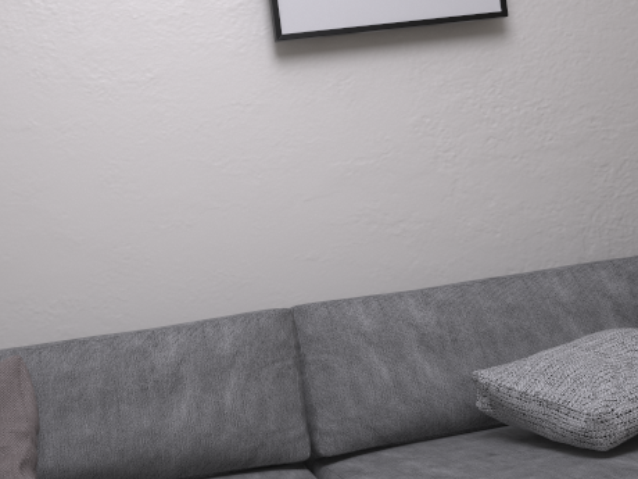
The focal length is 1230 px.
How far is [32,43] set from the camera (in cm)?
280

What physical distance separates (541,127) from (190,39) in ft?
2.94

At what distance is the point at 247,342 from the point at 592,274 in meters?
0.81

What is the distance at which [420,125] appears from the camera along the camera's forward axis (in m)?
3.00

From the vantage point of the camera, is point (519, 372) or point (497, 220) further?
point (497, 220)

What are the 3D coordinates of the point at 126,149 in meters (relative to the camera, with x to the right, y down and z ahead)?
(-0.45, -0.21, 2.85)

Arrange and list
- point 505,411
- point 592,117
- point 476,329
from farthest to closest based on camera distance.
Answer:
point 592,117, point 476,329, point 505,411

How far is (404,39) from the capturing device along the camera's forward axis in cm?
299

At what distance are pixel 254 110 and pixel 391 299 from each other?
1.91ft

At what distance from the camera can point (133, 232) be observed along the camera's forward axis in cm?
285

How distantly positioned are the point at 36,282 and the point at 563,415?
4.07ft

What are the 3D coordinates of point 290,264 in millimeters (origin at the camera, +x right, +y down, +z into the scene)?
(-69, 59, 2937)

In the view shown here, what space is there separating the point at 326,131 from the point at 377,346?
60cm

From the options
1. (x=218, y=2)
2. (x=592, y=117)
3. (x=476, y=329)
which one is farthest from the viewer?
(x=592, y=117)

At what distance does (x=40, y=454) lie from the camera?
242cm

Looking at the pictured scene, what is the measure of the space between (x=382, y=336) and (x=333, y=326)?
105 millimetres

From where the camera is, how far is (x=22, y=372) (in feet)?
7.94

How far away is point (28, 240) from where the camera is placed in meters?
2.80

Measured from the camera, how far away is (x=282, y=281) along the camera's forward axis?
115 inches

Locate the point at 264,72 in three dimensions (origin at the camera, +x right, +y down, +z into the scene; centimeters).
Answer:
(-13, -40, 292)

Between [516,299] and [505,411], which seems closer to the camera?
[505,411]

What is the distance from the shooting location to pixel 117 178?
9.33ft

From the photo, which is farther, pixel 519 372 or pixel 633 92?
pixel 633 92
